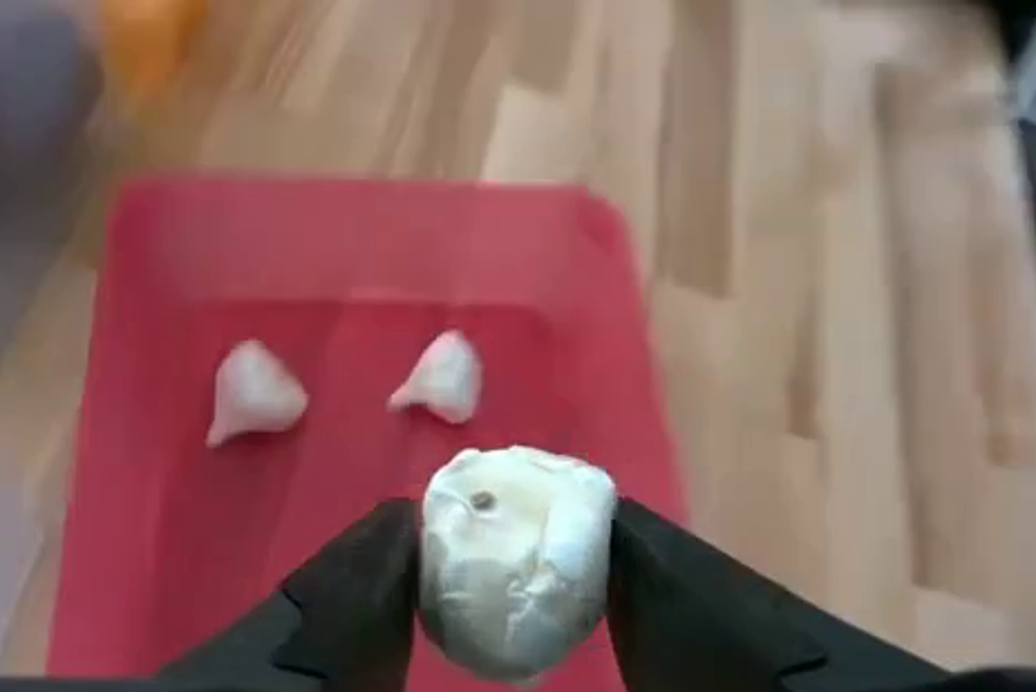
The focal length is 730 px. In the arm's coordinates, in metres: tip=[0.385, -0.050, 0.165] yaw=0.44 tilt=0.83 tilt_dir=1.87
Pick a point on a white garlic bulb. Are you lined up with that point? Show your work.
White garlic bulb: pixel (518, 507)
Where the gripper would land, going straight down: (517, 536)
Offset right in the picture ≈ -0.003 m
Offset up in the picture ≈ 0.000 m
Picture right, in the arm's axes = (cos(yaw), sin(yaw)) = (cos(0.44), sin(0.44)) = (0.905, 0.426)
Picture up, in the arm's axes = (-sin(yaw), cos(yaw)) = (-0.426, 0.905)
Move = offset right · picture right + offset up · picture up = -0.003 · (0.905, 0.426) + 0.000 · (-0.426, 0.905) = (-0.003, -0.001) m
Target = tip + move = (0.385, -0.050) + (-0.003, -0.001) = (0.382, -0.051) m
Distance to move = √((-0.003)² + (-0.001)²) = 0.003 m
Lined up (within 0.02 m)? 0.003 < 0.02, so yes
